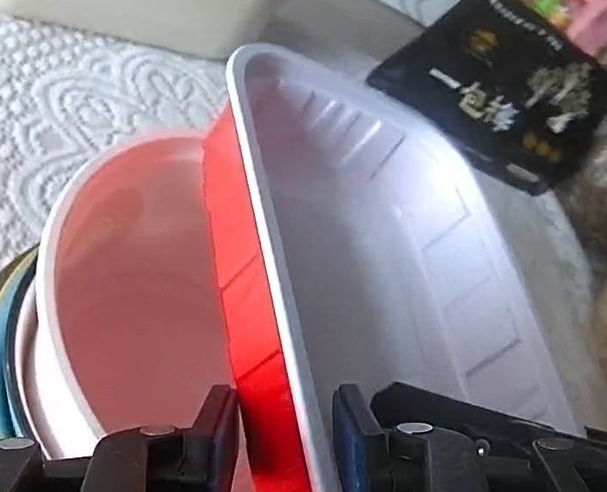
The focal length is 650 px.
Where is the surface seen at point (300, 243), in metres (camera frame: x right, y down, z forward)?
(-0.001, -0.001, 0.220)

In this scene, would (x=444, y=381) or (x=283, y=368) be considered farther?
(x=444, y=381)

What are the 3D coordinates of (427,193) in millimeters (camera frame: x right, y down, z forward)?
(47, -20, 245)

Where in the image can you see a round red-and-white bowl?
[126, 296]

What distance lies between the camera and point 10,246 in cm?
29.8

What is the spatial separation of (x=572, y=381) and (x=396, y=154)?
37.6 centimetres

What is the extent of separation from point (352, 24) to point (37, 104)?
59.14 inches

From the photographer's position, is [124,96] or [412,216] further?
[124,96]

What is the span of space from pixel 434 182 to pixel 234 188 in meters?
0.102

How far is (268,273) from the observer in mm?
146

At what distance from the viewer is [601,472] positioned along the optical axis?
0.084 m

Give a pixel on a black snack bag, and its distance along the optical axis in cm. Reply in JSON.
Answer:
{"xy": [506, 89], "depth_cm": 58.0}

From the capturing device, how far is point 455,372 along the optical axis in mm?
220

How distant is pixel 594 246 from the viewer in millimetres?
668

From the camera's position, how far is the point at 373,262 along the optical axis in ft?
0.764

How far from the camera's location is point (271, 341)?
139 millimetres

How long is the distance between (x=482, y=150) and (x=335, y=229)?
0.429 m

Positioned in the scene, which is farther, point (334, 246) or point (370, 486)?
point (334, 246)

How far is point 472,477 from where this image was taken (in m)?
0.086
